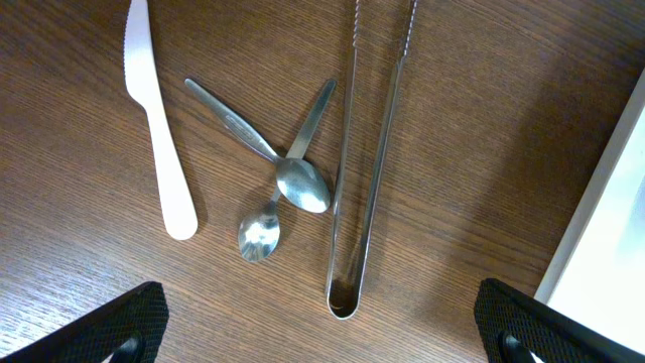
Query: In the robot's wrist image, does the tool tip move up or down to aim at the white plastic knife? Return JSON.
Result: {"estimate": "up"}
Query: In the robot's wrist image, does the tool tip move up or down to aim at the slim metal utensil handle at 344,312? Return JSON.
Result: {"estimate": "down"}
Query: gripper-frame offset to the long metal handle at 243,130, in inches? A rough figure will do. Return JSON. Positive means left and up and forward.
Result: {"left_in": 2, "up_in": 0, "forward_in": 6}
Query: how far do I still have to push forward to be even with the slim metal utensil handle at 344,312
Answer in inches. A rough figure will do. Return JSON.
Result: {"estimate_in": 4}
